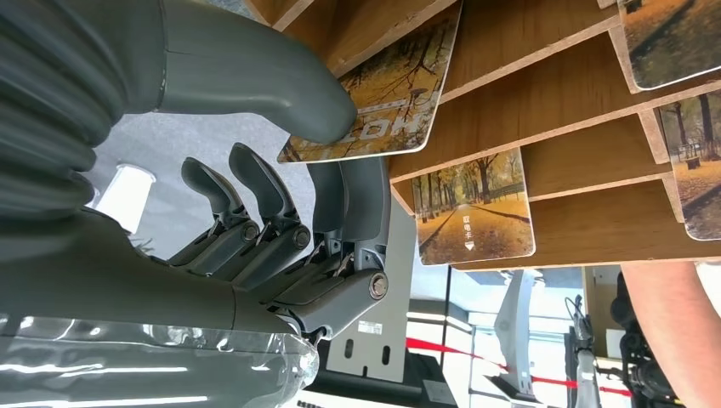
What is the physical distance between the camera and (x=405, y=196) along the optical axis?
21.6 centimetres

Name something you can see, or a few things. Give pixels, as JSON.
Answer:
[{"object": "wooden card rack", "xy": [544, 127]}, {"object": "autumn-print card", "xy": [383, 94]}]
